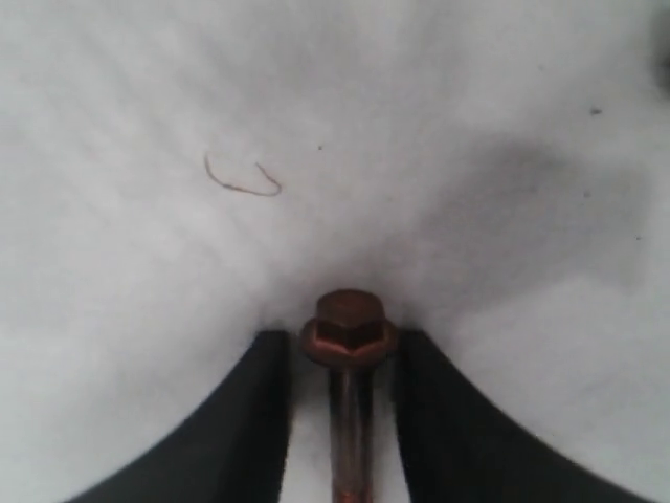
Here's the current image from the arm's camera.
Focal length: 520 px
[INFO] depth reading for the copper bolt at [349, 314]: 4.1 inches.
[INFO] the spot at pixel [581, 311] depth estimate: 4.8 inches.
[INFO] range the spot at pixel [228, 190] to the copper bolt at [349, 314]: 1.4 inches.
[INFO] the spot at pixel [411, 210] distance from lens: 4.4 inches.
[INFO] real distance the spot at pixel [265, 381] to the spot at pixel [292, 408]: 1.4 inches.
